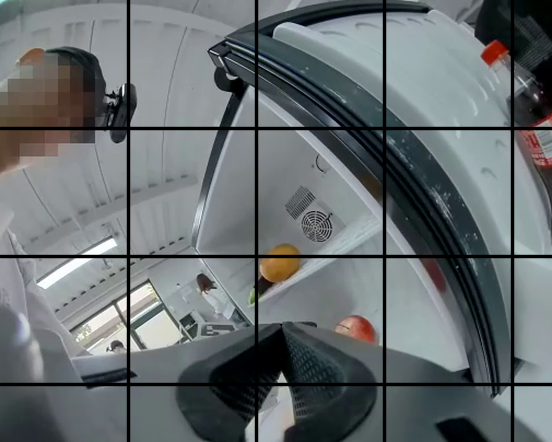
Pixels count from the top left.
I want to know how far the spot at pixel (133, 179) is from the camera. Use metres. Roughly 5.69 m
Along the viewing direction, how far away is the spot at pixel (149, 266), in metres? Roughly 9.06 m
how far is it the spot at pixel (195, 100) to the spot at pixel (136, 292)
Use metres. Roughly 11.74 m
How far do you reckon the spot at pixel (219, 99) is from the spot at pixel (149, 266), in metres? Roughly 10.27 m
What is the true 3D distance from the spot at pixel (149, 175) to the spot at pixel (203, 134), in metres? Roughly 2.94 m
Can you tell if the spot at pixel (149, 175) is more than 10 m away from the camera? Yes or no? No
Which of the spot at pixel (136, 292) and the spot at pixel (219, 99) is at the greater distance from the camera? The spot at pixel (136, 292)
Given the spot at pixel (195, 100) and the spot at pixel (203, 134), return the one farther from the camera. The spot at pixel (203, 134)
